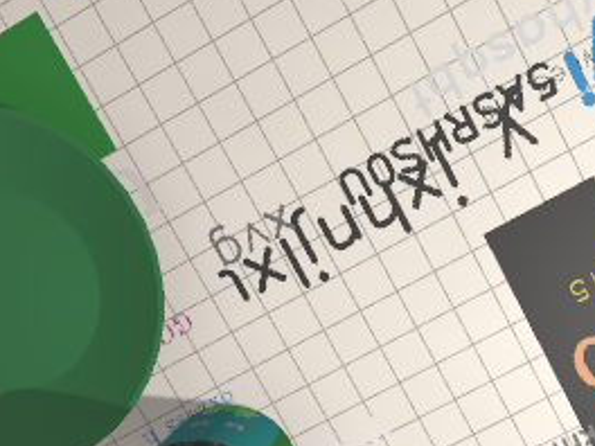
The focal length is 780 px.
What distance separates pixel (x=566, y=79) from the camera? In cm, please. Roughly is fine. approx. 38 cm
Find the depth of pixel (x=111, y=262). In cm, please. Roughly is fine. approx. 41 cm
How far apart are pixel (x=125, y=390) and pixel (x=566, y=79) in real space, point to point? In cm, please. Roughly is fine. approx. 27 cm
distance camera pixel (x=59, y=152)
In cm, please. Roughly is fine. approx. 40 cm
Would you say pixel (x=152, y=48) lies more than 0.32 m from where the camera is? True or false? true
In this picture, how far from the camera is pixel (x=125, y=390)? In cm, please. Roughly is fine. approx. 40 cm
